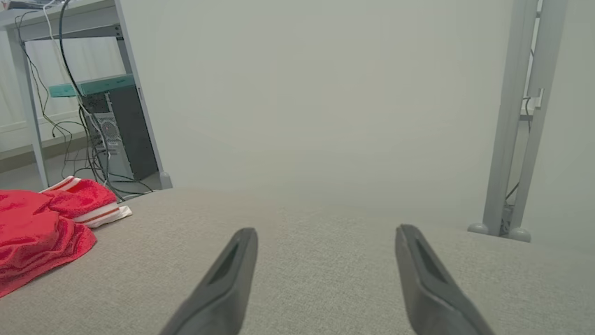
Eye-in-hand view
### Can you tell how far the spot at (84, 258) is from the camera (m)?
Measured from the camera, the spot at (84, 258) is 0.420 m away.

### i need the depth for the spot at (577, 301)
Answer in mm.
The camera sees the spot at (577, 301) at a depth of 276 mm.

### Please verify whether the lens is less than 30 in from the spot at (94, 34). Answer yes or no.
no

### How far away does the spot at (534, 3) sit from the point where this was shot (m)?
The spot at (534, 3) sits 0.524 m from the camera.

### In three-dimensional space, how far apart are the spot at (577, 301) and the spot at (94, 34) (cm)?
The spot at (577, 301) and the spot at (94, 34) sit about 154.2 cm from each other.

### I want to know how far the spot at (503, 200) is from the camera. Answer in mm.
The camera is separated from the spot at (503, 200) by 644 mm.

